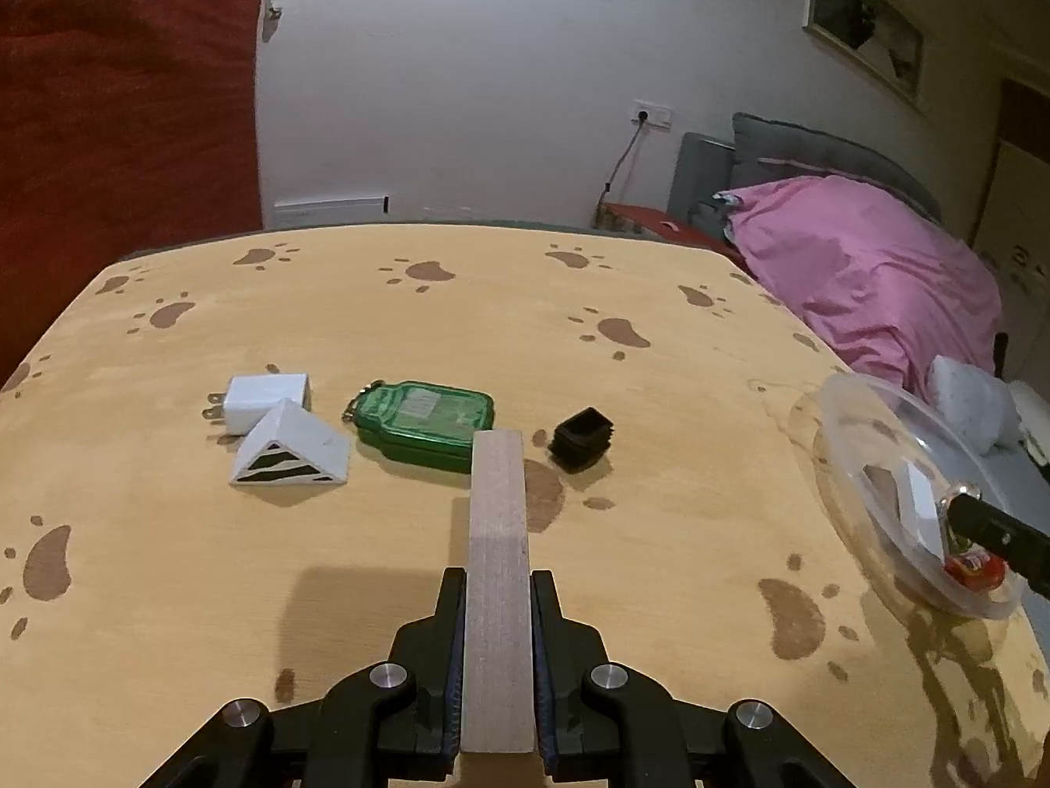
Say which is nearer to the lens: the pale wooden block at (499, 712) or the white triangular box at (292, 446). pale wooden block
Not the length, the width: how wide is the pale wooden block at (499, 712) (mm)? 14
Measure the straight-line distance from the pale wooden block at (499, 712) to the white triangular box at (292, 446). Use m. 0.151
